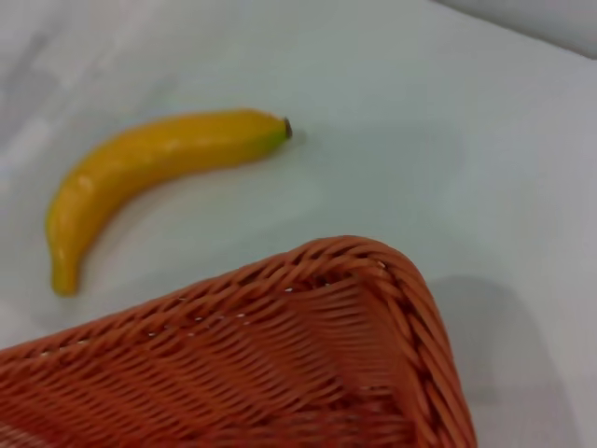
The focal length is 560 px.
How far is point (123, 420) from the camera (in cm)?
28.2
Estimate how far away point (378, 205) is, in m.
0.337
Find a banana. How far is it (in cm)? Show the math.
Position in the image: (150, 168)
Endpoints: (48, 247), (242, 109)
Apparent size = sqrt((242 - 48)**2 + (247 - 109)**2) = 238 px
True size ~ 14.6 cm
Depth = focal length * true size / apparent size = 560 * 14.6 / 238 = 34.4 cm
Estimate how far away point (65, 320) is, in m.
0.360
